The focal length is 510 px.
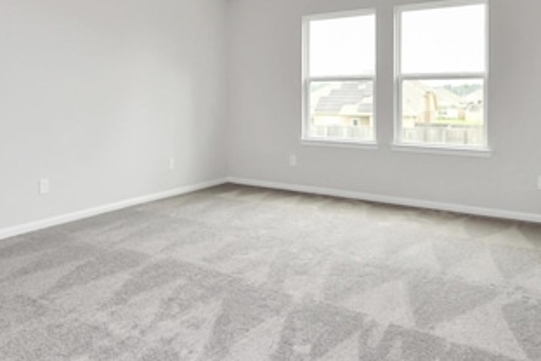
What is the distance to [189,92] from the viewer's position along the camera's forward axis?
5.97 m

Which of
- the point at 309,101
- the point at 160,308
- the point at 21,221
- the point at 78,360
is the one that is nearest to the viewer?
the point at 78,360

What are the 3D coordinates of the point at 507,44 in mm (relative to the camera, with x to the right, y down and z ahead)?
(2150, -1283, 4969)

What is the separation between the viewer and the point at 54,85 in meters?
4.31

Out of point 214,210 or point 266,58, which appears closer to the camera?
point 214,210

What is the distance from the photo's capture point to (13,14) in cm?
386

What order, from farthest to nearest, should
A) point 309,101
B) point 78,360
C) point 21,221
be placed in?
point 309,101
point 21,221
point 78,360

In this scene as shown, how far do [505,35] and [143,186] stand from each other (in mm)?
3835

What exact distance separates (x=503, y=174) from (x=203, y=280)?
10.7ft

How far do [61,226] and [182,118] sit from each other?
80.3 inches

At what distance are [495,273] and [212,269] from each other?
6.06ft

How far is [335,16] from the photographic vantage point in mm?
5812

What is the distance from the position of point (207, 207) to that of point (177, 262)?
1721 mm

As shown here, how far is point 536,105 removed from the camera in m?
4.95

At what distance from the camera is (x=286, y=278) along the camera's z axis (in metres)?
3.44

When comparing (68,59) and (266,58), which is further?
(266,58)

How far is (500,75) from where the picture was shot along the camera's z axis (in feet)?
16.5

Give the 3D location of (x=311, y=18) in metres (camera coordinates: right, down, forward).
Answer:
(0.46, -1.91, 5.95)

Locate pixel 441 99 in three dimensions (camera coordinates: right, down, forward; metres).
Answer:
(1.68, -0.84, 5.40)

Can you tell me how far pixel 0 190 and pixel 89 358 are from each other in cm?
229

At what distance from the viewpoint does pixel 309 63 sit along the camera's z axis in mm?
6103

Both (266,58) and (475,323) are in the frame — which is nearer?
(475,323)

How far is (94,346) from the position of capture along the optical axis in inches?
95.5
